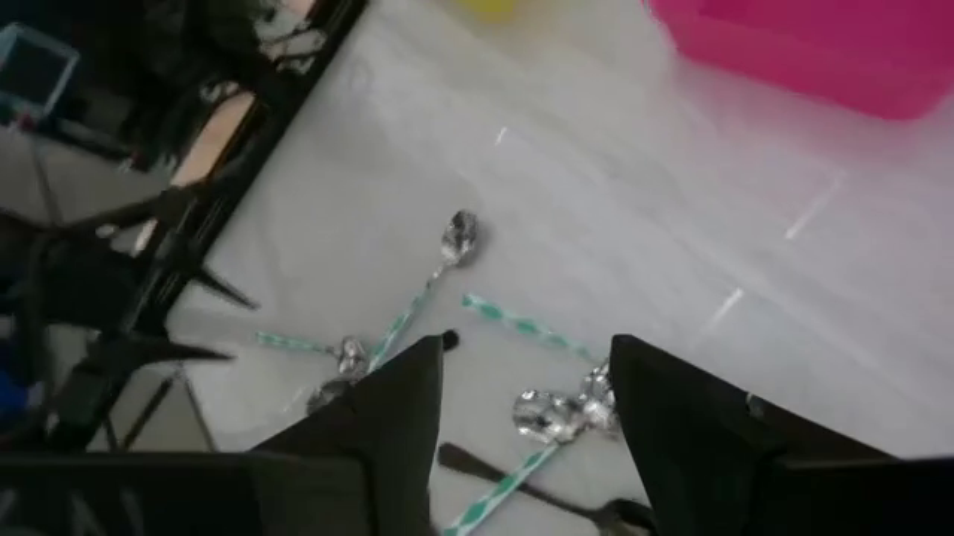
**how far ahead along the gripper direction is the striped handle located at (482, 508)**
0.178 m

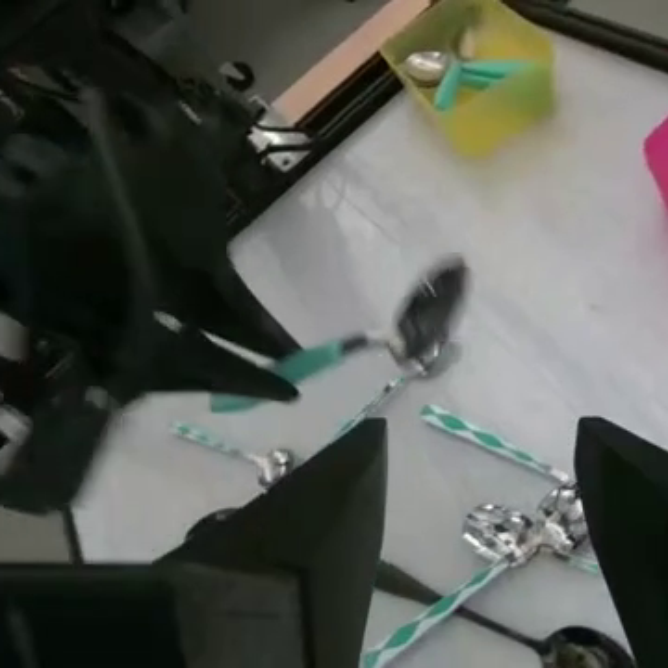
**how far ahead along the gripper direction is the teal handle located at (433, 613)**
0.214 m

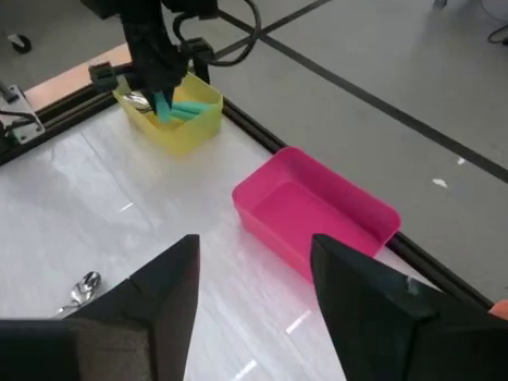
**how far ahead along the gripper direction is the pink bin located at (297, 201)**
0.389 m

